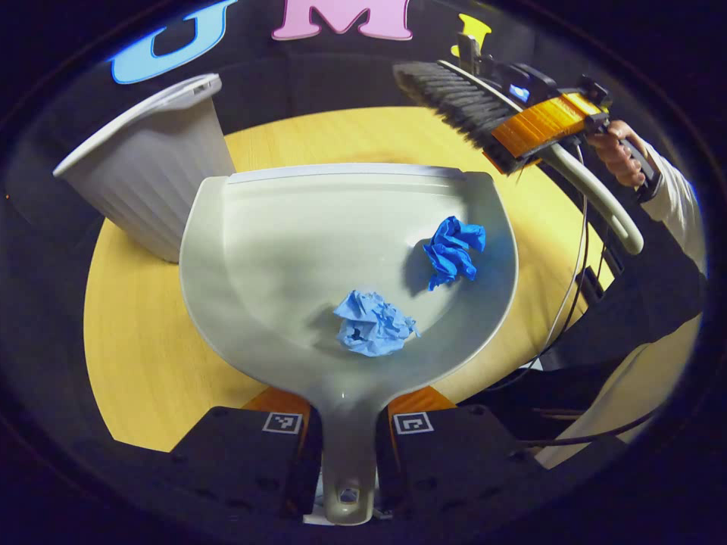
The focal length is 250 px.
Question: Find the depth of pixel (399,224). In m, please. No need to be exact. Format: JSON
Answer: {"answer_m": 0.15}

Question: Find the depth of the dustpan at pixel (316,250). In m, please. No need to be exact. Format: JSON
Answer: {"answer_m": 0.15}

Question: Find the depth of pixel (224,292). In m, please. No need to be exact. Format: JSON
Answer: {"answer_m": 0.13}

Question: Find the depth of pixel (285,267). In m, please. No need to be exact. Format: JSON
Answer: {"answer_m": 0.15}

